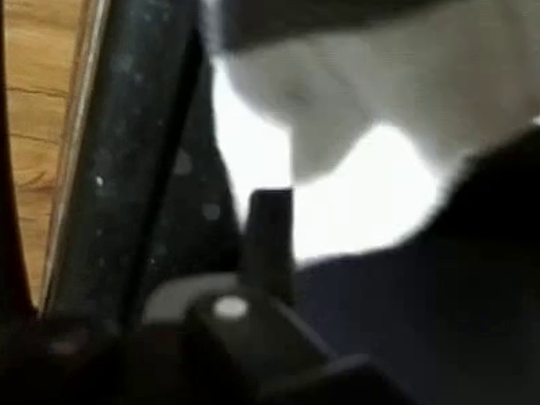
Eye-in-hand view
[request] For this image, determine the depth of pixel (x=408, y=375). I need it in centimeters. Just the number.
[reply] 27.1
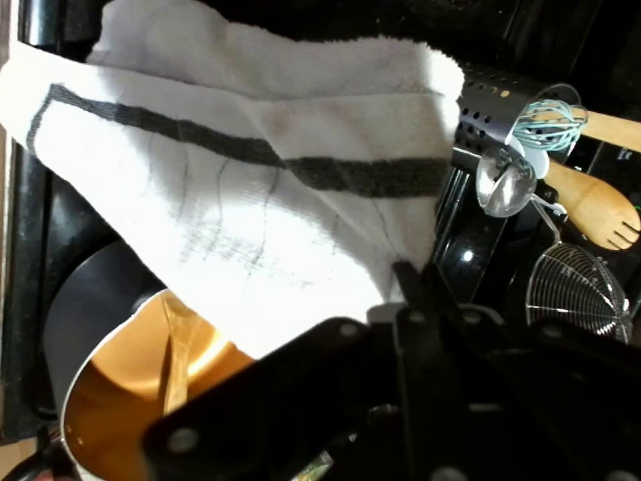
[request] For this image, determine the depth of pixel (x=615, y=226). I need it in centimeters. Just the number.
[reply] 47.6
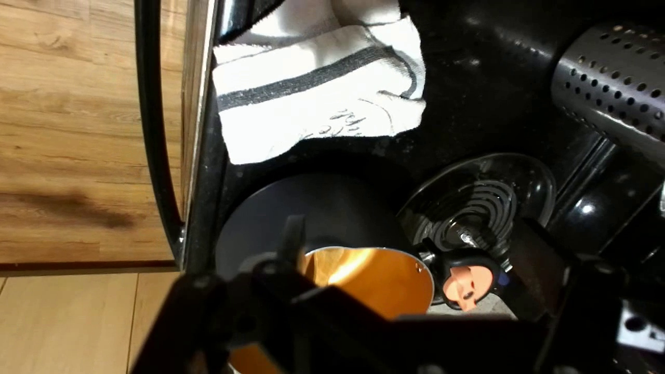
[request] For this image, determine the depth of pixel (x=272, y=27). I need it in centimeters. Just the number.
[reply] 31.2
